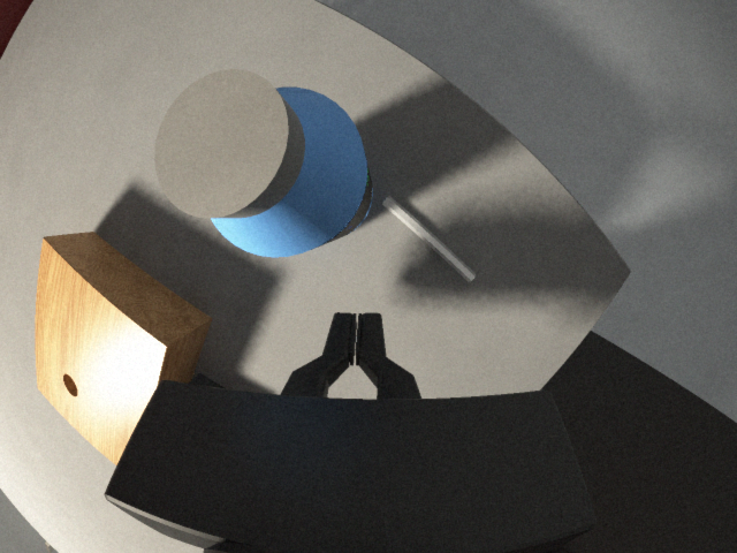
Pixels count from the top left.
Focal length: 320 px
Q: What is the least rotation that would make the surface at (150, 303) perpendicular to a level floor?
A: 0 degrees
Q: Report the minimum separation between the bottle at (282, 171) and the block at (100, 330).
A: 81mm
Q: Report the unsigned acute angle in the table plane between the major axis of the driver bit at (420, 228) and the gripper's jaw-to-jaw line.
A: 41 degrees
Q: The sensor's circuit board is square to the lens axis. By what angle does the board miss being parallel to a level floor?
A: 10 degrees
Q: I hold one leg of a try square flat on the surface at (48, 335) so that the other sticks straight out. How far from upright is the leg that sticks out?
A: 0 degrees
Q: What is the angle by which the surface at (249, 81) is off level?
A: 0 degrees
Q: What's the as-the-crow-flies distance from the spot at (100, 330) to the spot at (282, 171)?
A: 173mm
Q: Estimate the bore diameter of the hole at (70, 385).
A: 18mm
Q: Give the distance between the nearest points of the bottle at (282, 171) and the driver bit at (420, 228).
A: 5mm
